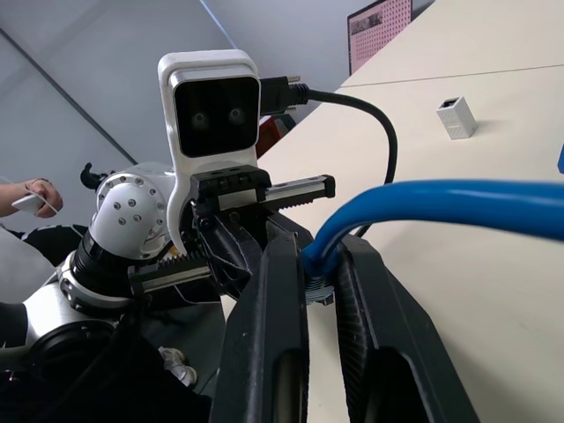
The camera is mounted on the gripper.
Report the point-to-point distance between the small white block at [456, 117] and pixel [383, 285]. Use cm. No need to be exact.
About 28 cm.
Checking: how far is the small white block at [456, 117] from my camera right now? Use cm. No need to be exact.
About 30 cm.
For this image, determine the depth of pixel [324, 253]. Use cm. No need to be exact.
About 8 cm.
